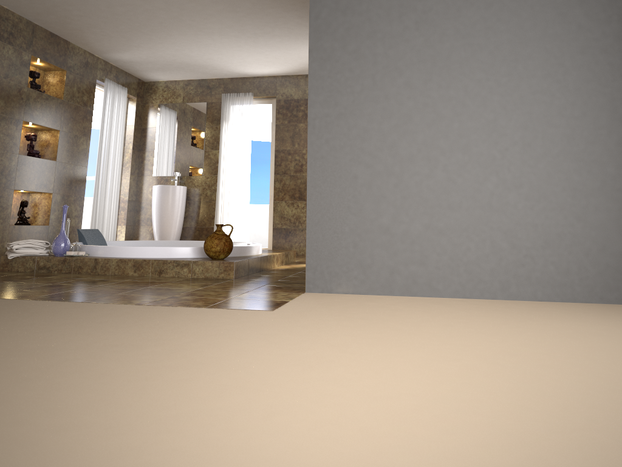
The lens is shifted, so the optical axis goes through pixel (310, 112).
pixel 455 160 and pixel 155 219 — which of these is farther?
pixel 155 219

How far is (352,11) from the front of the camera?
11.3ft

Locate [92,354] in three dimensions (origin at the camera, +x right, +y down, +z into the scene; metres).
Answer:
(-0.67, 0.74, 1.60)

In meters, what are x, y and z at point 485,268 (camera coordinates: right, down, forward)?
(0.98, 0.88, 2.97)

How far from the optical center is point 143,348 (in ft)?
5.52

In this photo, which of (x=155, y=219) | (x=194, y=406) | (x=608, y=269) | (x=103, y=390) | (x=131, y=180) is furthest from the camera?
(x=131, y=180)

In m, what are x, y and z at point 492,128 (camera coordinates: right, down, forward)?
(1.08, 0.09, 3.12)

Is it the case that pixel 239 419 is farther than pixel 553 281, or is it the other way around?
pixel 553 281

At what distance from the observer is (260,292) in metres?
3.09

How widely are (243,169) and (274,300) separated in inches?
182

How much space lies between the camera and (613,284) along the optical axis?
283cm

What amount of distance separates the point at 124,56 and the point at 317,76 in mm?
4195

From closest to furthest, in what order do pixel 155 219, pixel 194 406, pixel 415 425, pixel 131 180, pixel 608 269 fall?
pixel 415 425, pixel 194 406, pixel 608 269, pixel 155 219, pixel 131 180

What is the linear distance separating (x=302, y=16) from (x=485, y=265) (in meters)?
3.26

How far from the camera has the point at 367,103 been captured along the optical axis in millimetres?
3304

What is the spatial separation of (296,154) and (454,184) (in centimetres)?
431

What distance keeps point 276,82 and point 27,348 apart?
6.02m

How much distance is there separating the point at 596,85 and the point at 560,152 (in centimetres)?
45

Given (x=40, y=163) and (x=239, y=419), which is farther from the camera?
(x=40, y=163)

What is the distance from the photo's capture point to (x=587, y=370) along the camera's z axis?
4.90 feet

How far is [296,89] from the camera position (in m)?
7.47

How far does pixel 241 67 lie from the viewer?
7.19m

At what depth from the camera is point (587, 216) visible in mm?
2923
